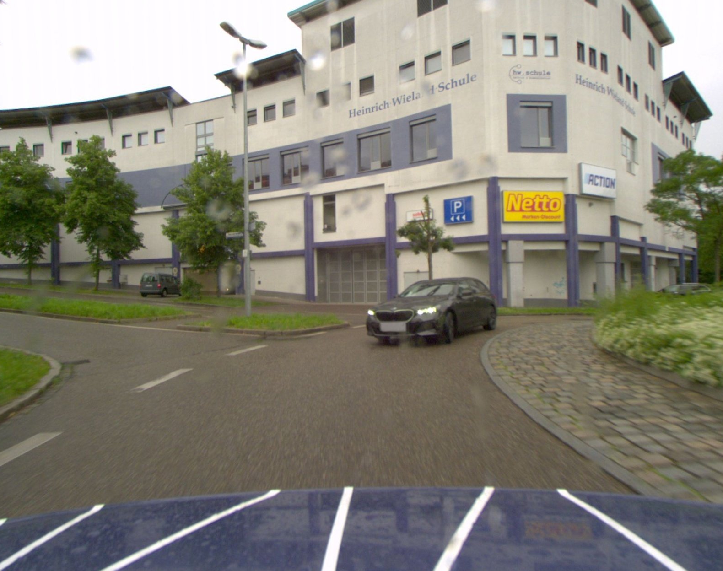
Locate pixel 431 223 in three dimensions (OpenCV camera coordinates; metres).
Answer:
(3.86, -3.42, 22.98)

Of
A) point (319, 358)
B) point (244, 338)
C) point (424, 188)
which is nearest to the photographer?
point (319, 358)

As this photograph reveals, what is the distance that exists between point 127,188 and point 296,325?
26761 millimetres

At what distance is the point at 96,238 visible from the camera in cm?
3183

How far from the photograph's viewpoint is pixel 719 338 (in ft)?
15.5

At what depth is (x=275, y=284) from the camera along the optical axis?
34.5 m

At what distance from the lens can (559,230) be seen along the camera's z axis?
25.4m

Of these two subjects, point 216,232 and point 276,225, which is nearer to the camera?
point 216,232

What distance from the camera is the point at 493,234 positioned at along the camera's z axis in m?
25.0

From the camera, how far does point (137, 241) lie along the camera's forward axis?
34.2 metres

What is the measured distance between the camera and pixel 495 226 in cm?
2505

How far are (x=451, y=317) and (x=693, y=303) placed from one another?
4.25m

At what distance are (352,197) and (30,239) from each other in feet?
88.2

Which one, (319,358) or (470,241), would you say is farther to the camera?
(470,241)

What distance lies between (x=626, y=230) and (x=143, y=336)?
31.4 m

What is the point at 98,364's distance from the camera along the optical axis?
8.84 m

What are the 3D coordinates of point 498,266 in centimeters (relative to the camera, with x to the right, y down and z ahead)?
(811, -115, 2506)

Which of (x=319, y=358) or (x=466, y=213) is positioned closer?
(x=319, y=358)

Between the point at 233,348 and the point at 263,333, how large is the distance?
2.07 meters

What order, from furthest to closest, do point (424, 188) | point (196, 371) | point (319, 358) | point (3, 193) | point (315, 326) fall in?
point (3, 193) > point (424, 188) > point (315, 326) > point (319, 358) > point (196, 371)

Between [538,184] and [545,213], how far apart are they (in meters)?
1.83

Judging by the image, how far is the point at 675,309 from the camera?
21.9 ft

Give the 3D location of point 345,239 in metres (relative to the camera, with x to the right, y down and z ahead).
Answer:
(-1.20, -3.37, 30.59)
